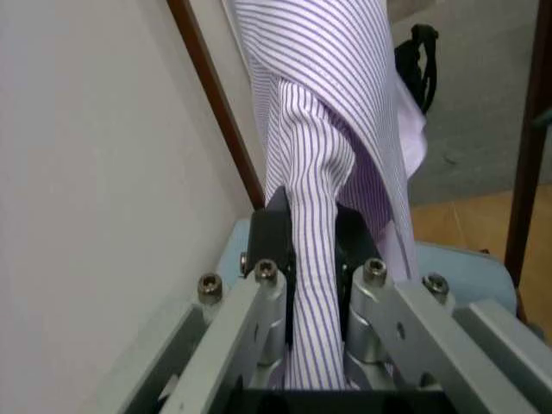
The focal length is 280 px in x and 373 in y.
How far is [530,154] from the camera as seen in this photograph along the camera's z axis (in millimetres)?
796

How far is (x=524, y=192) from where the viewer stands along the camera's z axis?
85.0 cm

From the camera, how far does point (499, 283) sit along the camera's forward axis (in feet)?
2.213
